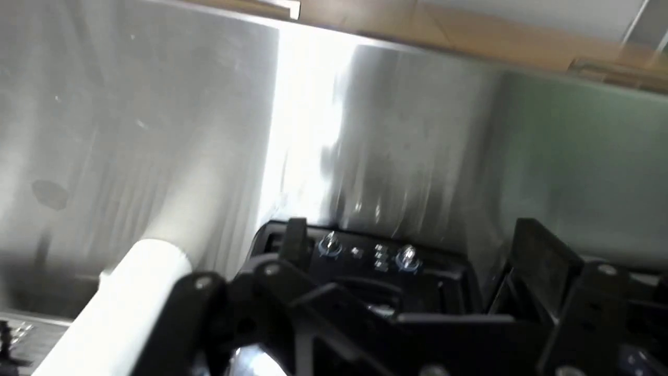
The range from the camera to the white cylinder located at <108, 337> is 40 cm.
